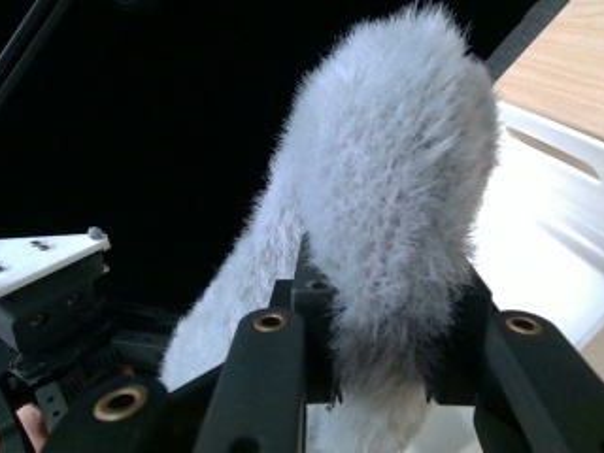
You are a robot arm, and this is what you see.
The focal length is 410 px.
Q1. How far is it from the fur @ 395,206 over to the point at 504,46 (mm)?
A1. They're about 1285 mm apart.

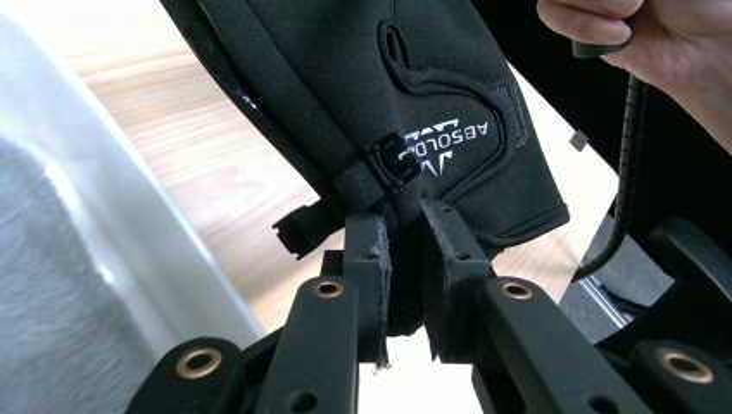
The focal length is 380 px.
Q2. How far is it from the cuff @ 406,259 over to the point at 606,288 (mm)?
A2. They're about 1579 mm apart.

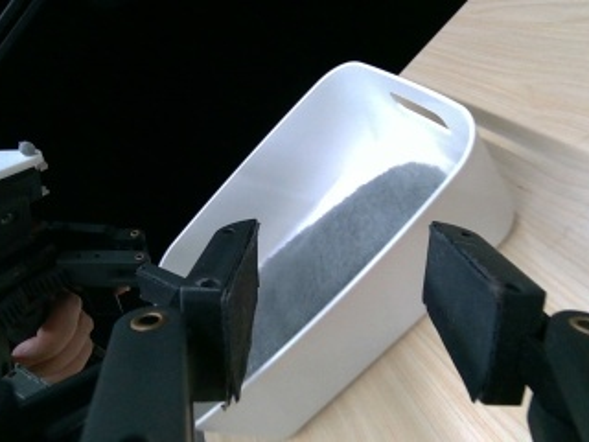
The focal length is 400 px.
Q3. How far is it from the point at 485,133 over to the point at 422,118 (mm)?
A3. They're about 64 mm apart.

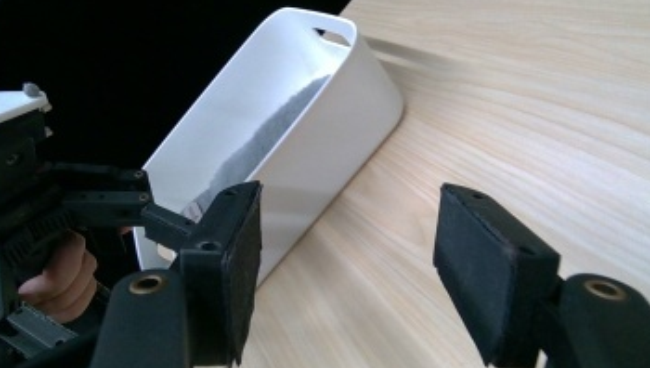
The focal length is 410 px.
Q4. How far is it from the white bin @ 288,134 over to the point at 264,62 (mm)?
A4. They're about 204 mm apart.

